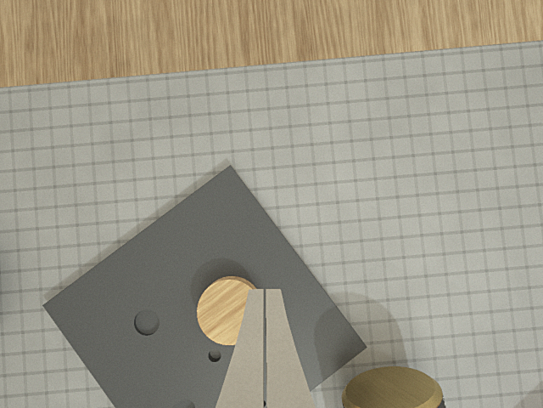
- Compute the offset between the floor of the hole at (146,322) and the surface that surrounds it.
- roughly 0.004 m
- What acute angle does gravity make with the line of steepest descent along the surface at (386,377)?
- roughly 0°
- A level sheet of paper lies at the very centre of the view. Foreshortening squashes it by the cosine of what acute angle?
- roughly 3°
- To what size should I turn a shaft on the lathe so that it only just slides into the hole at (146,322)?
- roughly 0.022 m
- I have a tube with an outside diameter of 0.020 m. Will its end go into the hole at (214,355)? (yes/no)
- no
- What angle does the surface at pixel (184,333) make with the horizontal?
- roughly 0°
